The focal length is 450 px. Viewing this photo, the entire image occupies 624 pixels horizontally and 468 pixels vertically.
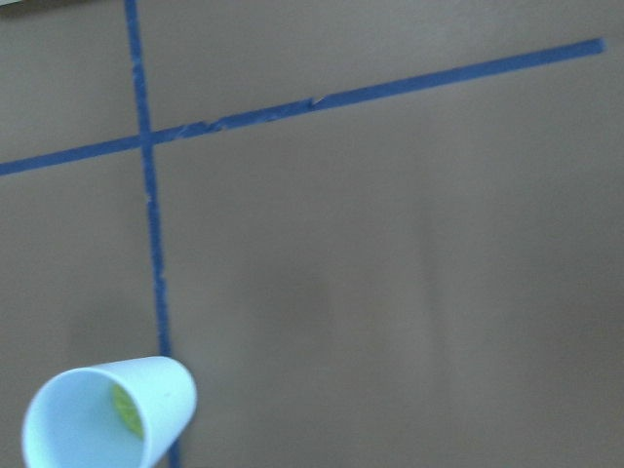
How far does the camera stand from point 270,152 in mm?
325

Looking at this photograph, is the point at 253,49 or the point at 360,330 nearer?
the point at 360,330

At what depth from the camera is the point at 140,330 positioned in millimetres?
333

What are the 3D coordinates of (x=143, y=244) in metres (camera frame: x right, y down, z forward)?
(-0.127, 0.009, 0.337)

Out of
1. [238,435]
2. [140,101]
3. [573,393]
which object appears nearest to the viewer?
[573,393]

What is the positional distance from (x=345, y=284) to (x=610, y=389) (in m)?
0.18

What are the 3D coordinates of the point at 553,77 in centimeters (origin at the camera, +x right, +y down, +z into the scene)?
(15.9, -10.2, 29.7)

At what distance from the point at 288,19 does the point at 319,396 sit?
0.27m

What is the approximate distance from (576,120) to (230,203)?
0.788 feet

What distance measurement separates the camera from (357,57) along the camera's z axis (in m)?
0.32

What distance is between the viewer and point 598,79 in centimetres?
29.3

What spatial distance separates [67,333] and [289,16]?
29.0 centimetres

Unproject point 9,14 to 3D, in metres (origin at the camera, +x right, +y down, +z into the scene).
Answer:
(-0.250, -0.180, 0.369)

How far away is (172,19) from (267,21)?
2.99 inches

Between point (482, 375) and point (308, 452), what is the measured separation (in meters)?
0.13

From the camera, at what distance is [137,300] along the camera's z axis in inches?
13.19

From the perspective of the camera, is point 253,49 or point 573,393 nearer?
point 573,393

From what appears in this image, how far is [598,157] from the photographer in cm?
29.0

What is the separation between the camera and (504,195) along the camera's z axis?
0.30 metres

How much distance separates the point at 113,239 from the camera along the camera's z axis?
341 mm

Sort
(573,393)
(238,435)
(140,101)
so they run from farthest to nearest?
1. (140,101)
2. (238,435)
3. (573,393)

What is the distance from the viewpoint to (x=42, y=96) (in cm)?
35.9
